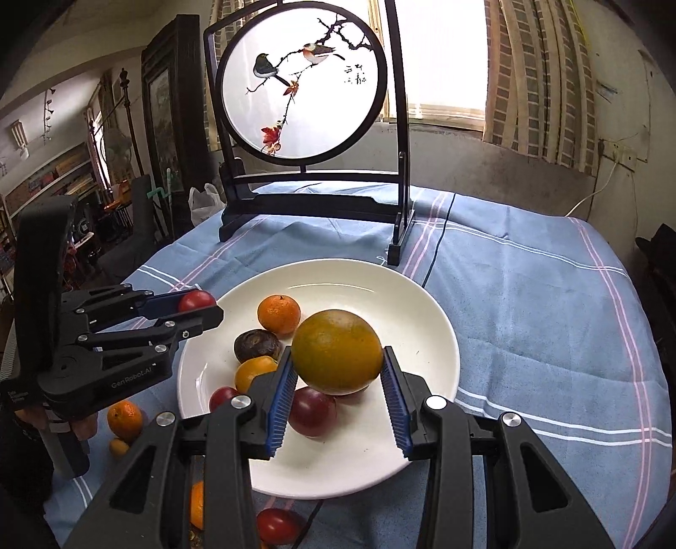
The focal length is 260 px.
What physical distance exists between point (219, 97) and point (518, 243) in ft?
1.922

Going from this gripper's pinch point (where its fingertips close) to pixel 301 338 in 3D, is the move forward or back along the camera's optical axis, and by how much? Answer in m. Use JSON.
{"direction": "back", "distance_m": 0.022}

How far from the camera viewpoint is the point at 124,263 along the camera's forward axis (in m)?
1.358

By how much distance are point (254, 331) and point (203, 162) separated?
1514mm

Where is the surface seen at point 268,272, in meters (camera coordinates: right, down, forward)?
(-0.086, -0.019, 0.306)

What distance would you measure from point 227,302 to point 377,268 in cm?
17.4

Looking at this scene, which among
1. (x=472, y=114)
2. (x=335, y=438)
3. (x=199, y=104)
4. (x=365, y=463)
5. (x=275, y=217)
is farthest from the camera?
(x=199, y=104)

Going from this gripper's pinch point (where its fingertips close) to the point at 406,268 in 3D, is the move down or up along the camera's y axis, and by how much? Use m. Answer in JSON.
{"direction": "up", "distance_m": 0.062}

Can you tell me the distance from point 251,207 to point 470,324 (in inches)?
17.63

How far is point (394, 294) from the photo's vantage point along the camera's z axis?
270 mm

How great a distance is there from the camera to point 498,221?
0.423 metres

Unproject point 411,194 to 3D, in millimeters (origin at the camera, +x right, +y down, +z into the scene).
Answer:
(150, -195, 509)

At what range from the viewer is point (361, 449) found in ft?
0.539

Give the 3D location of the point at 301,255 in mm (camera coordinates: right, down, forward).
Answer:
(-58, -49, 396)

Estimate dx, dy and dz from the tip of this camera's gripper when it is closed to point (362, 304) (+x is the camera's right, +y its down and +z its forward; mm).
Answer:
(23, -18, 151)

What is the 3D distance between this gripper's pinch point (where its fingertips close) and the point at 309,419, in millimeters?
67

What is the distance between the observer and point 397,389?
0.288ft

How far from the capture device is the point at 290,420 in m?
0.168

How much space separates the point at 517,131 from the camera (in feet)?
1.814

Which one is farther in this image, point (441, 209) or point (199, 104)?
point (199, 104)

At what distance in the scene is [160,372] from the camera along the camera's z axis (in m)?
0.106

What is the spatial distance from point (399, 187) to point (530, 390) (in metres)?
0.307

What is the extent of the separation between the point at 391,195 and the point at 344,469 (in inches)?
20.05

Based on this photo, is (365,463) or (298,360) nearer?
(298,360)

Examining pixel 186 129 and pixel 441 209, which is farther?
pixel 186 129

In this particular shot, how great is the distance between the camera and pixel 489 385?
0.195 meters

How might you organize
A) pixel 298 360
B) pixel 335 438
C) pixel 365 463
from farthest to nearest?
pixel 335 438
pixel 365 463
pixel 298 360
